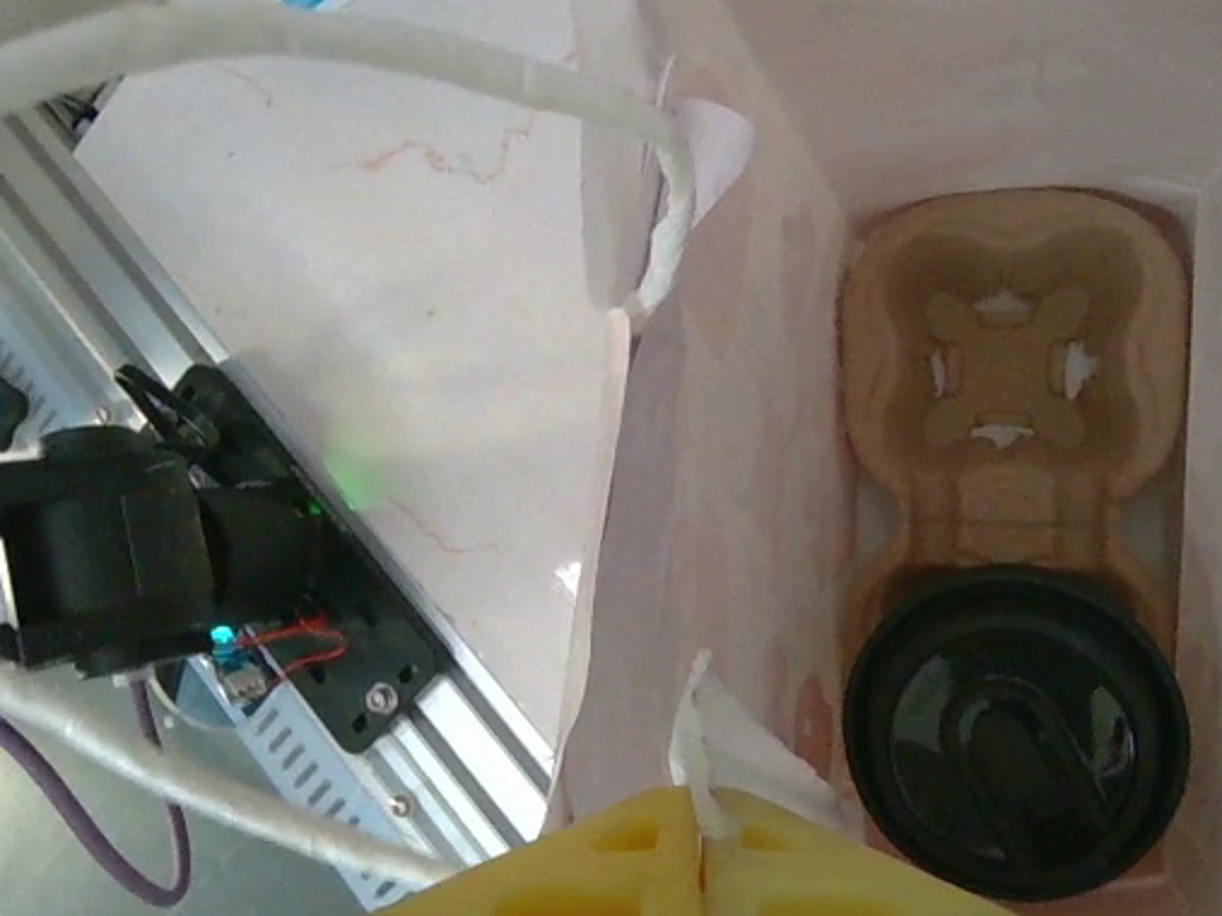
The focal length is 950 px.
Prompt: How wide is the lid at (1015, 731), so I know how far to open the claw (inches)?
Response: 3.4

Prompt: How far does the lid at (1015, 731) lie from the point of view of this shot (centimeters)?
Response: 23.9

